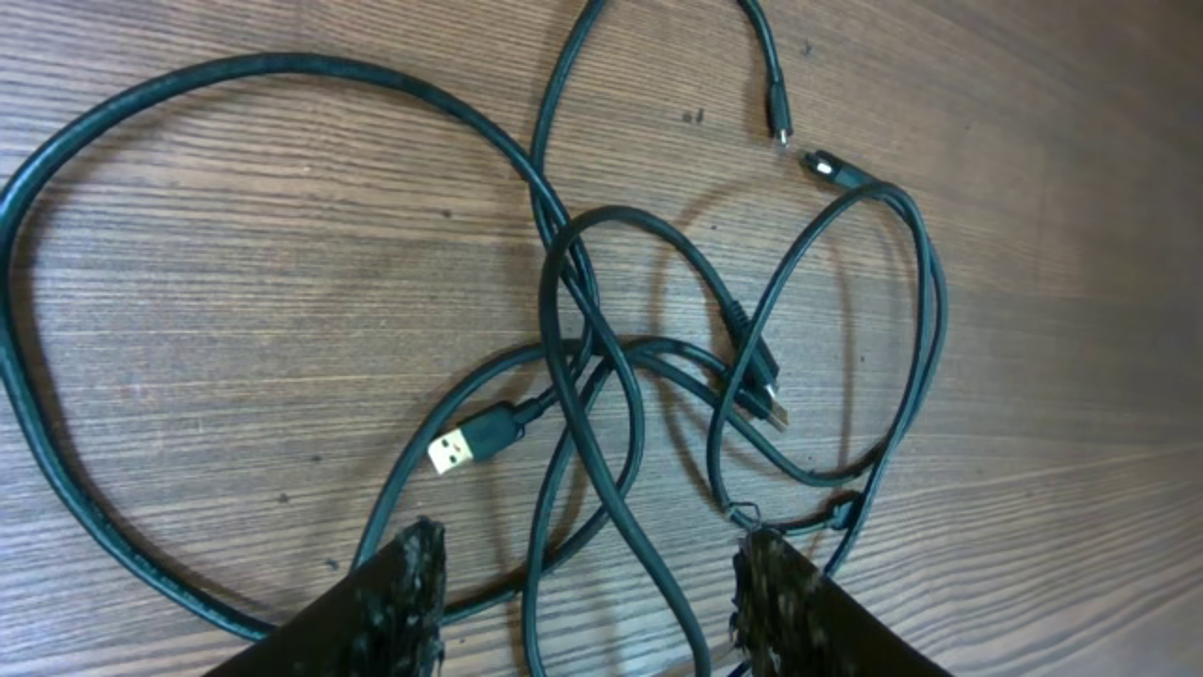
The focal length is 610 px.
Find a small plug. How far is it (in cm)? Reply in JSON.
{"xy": [491, 431], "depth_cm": 20.9}
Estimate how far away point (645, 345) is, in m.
0.25
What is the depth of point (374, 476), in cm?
20.0
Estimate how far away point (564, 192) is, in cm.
23.0
